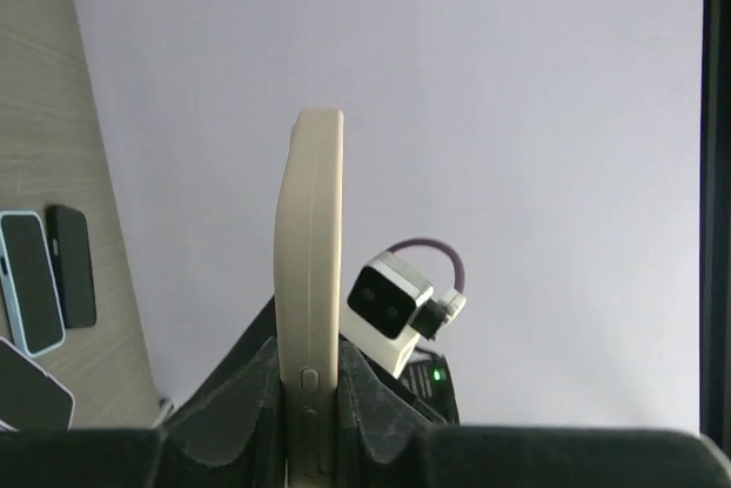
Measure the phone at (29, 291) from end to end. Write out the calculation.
Real size ≈ 15.3 cm
Endpoints: (11, 211), (43, 353)
Apparent size = √((43 − 11)² + (353 − 211)²) = 146 px
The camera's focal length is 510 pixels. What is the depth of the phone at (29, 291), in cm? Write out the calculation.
Depth = focal length × real size ÷ apparent size = 510 × 15.3 ÷ 146 = 53.4 cm
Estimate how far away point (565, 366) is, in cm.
86.4
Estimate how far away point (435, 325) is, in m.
0.303
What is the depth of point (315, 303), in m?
0.097
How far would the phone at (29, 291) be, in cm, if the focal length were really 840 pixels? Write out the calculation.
Depth = focal length × real size ÷ apparent size = 840 × 15.3 ÷ 146 = 88.0 cm
